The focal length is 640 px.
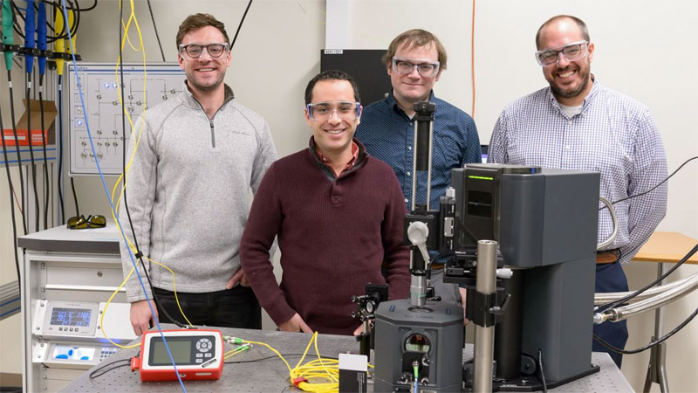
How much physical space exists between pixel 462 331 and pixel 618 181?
1.33 m

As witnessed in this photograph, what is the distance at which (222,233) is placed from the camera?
2.33 meters

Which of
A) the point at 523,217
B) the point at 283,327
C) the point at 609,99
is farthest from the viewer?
the point at 609,99

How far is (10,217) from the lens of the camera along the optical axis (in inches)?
129

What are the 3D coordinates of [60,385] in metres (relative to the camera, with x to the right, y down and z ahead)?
(-1.23, 0.81, 2.74)

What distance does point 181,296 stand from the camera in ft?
7.66

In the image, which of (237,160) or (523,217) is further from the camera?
(237,160)

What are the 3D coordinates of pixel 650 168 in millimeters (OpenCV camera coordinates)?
(1112, -101, 2361)

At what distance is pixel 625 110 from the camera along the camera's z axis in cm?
238

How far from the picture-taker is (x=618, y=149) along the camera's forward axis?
7.64ft

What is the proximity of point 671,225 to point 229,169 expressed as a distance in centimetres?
233

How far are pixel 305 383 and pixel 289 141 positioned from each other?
223 cm

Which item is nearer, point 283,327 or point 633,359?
point 283,327

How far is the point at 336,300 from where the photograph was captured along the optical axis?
201 centimetres

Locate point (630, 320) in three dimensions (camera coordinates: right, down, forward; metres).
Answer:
(1.46, 0.65, 3.33)

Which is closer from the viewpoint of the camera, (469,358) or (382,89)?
(469,358)

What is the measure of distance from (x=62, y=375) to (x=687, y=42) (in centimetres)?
335

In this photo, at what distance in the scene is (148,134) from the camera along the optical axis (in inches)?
91.4

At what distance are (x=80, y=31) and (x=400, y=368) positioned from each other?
313 cm

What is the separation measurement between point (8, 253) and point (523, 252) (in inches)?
114

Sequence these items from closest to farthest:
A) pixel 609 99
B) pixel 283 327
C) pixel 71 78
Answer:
pixel 283 327 → pixel 609 99 → pixel 71 78

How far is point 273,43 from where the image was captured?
3.52 meters

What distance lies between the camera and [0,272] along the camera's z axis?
3264mm
